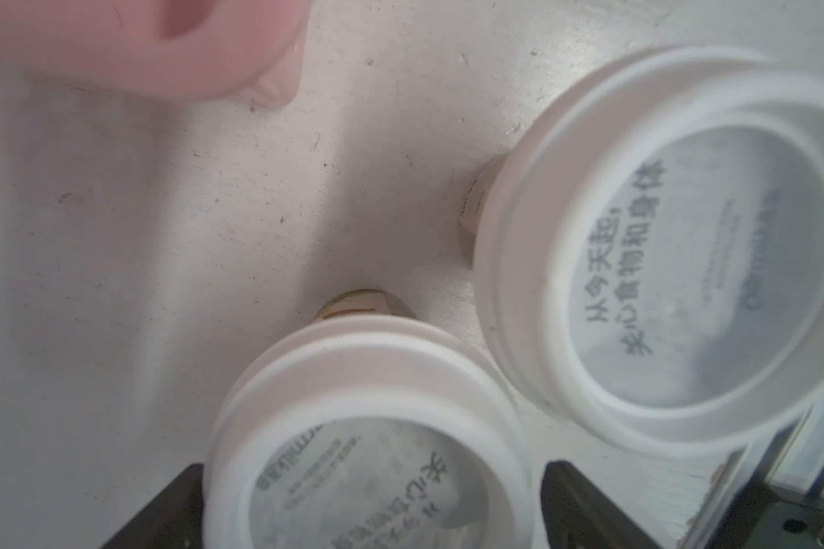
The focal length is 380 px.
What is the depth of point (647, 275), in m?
0.070
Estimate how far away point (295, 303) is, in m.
0.143
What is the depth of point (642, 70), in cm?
6.3
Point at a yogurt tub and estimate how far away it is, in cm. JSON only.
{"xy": [666, 228], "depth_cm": 6.8}
